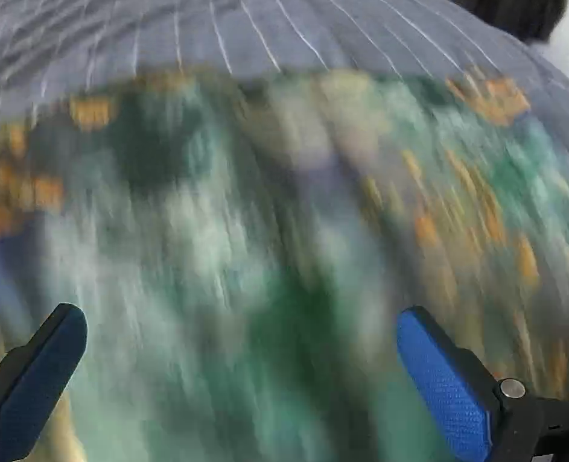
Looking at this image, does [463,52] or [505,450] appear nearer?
[505,450]

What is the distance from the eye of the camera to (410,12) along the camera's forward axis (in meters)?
0.490

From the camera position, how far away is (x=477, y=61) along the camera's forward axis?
1.347ft

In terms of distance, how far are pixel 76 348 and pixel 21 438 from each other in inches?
1.50

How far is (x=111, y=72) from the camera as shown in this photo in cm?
29.7

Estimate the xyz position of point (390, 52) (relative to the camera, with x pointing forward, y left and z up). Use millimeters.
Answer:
(382, -127, 203)

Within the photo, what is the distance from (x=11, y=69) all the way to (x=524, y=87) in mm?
615

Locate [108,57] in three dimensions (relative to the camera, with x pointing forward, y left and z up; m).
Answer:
(0.312, 0.174, 0.173)

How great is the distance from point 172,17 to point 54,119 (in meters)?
0.281

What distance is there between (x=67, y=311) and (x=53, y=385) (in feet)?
0.076

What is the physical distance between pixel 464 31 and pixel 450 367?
571mm

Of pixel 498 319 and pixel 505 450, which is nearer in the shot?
pixel 505 450

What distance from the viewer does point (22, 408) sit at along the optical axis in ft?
0.195

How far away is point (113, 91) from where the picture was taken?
0.626 feet

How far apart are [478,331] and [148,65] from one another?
13.41 inches

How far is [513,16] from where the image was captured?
1.347 metres

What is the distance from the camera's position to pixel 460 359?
0.082m

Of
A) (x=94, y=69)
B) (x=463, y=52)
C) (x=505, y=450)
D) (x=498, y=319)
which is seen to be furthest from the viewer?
(x=463, y=52)

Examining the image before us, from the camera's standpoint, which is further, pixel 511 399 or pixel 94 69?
pixel 94 69

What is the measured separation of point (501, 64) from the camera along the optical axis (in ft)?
1.368

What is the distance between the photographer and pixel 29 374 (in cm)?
6.6

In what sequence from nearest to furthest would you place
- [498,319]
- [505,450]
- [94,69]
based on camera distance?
[505,450]
[498,319]
[94,69]

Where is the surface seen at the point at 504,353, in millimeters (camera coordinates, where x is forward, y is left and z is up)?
(161, -115, -65)
